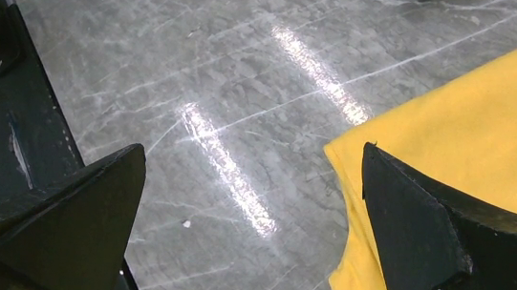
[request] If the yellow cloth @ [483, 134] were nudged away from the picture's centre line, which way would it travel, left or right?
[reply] Right
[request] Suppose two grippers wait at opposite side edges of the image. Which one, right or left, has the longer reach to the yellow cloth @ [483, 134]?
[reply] Left
